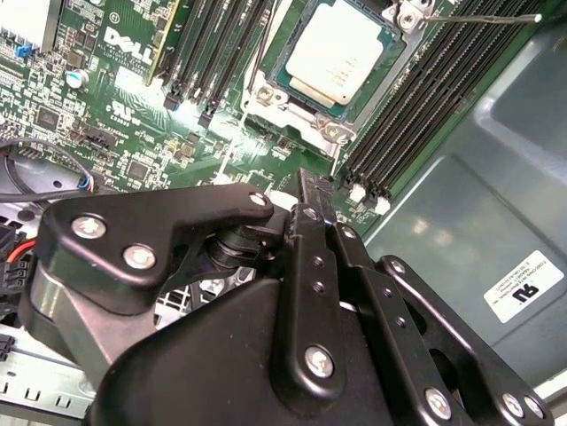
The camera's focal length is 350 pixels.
What is the Euclidean distance between the cpu @ [341, 49] and pixel [497, 269]? A rough figure will do. Tell me briefly.
Answer:
approx 13 cm
Distance, pixel [410, 292] to pixel [103, 359]? A rough figure will do. Answer in a sentence.
Answer:
That's roughly 9 cm.
whats closer to the camera pixel [103, 359] or the cpu @ [341, 49]
Answer in a sentence.
Answer:
Pixel [103, 359] is closer to the camera.
Tell me if pixel [86, 347] is nearer to the camera than 9 cm. (Y/N)
Answer:
Y
So is pixel [16, 342] further from the camera than 36 cm, would you say? (Y/N)
Answer:
N
Pixel [143, 45] further away than pixel [497, 269]? (Y/N)
Answer:
Y
